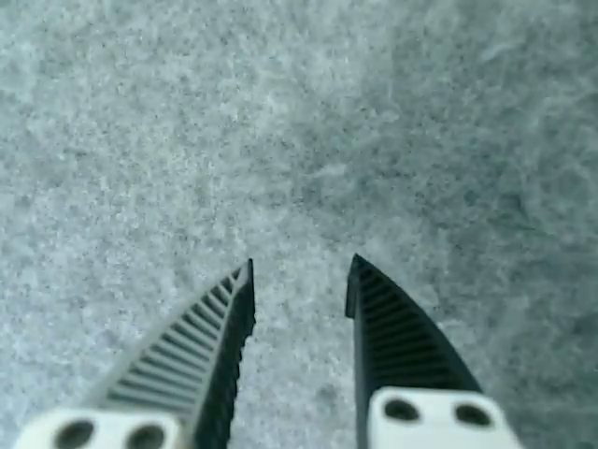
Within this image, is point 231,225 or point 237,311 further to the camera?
point 231,225

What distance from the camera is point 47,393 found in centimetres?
18.4

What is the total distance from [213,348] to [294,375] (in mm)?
84

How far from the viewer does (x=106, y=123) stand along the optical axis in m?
0.163

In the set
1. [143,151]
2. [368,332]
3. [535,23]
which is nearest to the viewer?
[368,332]

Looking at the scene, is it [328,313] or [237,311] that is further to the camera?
[328,313]

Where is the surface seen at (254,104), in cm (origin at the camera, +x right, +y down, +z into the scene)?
(-1.6, -4.5, 15.5)

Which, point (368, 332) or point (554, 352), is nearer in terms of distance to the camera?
point (368, 332)

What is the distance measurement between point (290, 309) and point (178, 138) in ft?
0.256

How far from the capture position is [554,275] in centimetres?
14.8

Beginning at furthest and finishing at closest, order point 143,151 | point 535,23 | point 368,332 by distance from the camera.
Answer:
1. point 143,151
2. point 535,23
3. point 368,332

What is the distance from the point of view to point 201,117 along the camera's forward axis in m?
0.158

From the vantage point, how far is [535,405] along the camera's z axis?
0.512 feet

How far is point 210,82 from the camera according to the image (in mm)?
156

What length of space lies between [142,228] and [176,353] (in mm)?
89

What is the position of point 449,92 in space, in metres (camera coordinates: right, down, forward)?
(0.052, -0.046, 0.144)

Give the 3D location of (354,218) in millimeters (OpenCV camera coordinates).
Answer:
(21, -3, 155)

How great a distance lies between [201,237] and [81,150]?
0.058 m

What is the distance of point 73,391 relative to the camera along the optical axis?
0.182 m

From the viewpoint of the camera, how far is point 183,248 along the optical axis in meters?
0.167

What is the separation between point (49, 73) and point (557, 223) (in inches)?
7.64

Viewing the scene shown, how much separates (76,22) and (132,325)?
11.9 centimetres

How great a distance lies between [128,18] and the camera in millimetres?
156
